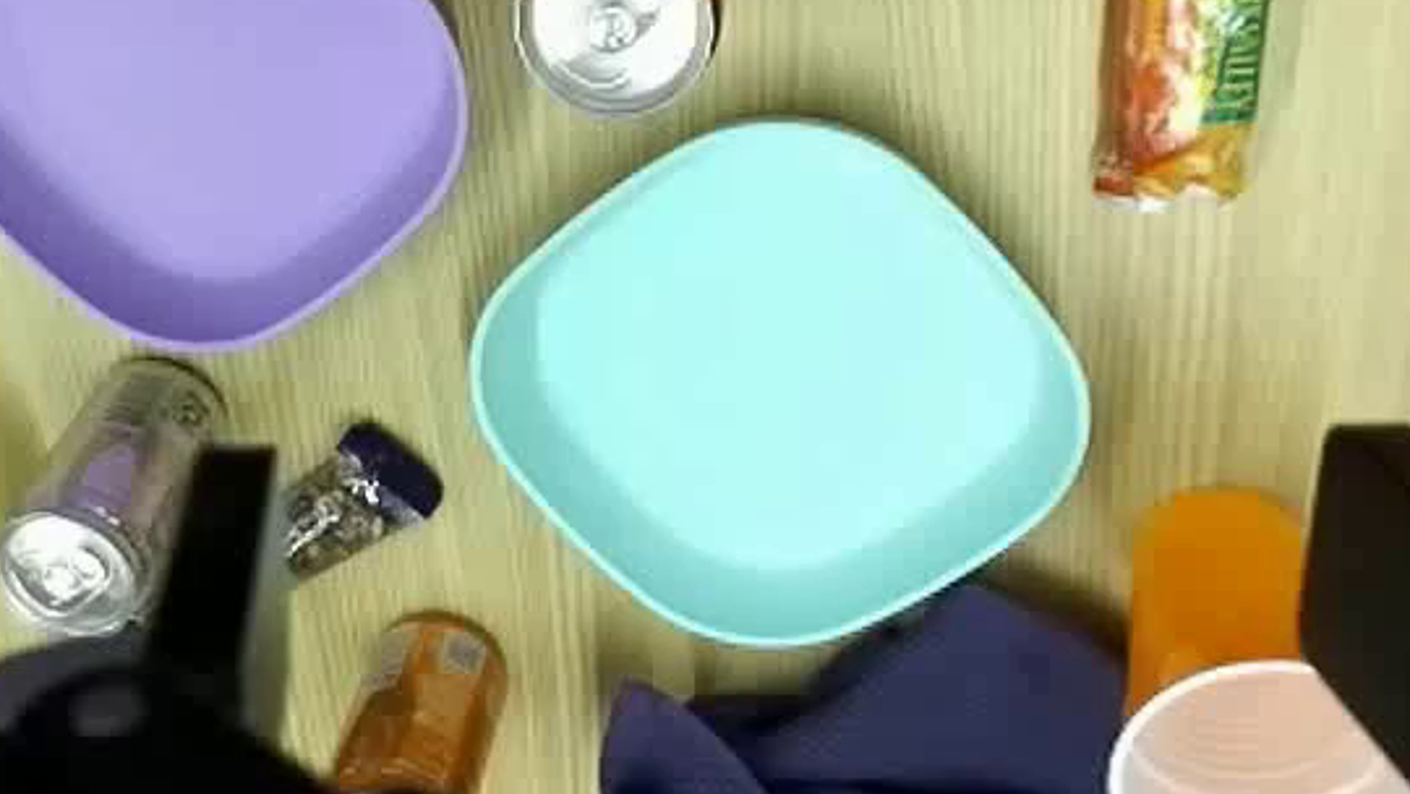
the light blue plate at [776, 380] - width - 18.3 cm.
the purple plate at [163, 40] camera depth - 66.1 cm.
